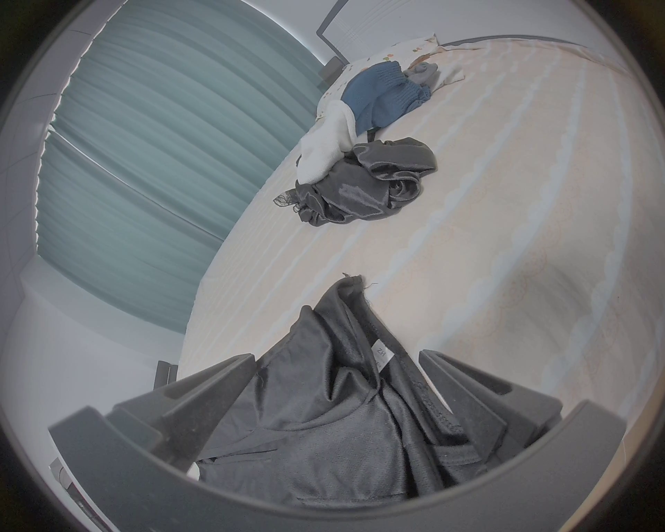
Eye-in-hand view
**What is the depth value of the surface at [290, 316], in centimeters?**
25.1 centimeters

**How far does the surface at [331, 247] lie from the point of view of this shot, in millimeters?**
256 millimeters

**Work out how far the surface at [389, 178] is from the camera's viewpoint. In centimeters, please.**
19.3 centimeters

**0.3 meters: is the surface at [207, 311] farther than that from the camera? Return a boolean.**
True

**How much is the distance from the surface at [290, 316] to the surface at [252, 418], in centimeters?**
17.1 centimeters

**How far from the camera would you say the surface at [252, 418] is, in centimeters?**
20.5 centimeters

